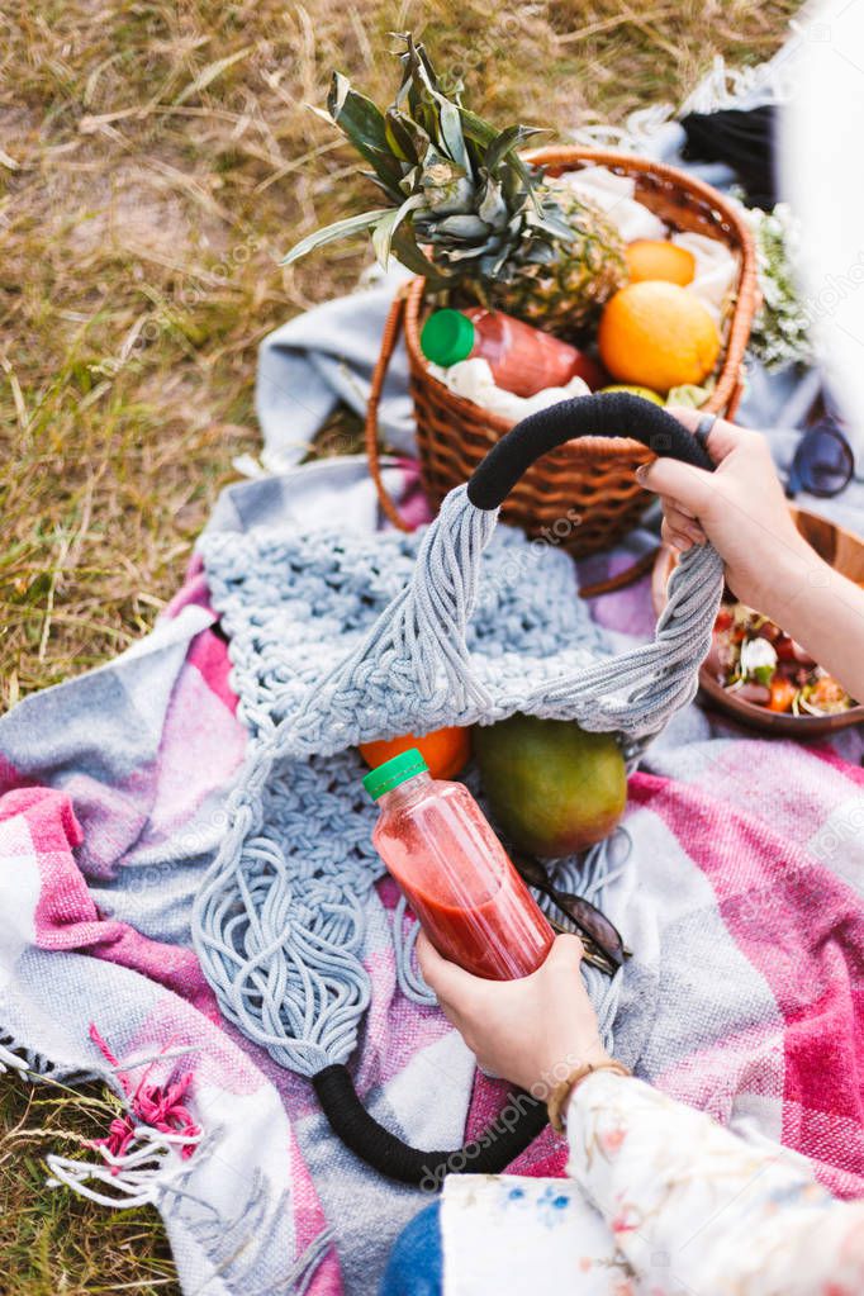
Query: the gray macrame bag, width
Result: 30.4 cm
Query: Give me the width of the pineapple, please.
Result: 13.4 cm
Query: The red juice bottle at (456,872): how wide?
Result: 7.2 cm
Query: Which one is more in the foreground, the white flower sprig or the wicker basket?
Result: The wicker basket
Query: please estimate depth for the red juice bottle at (456,872)
Result: 100.2 cm
Query: I'd like the real length of the wicker basket, please.
Result: 36.7 cm
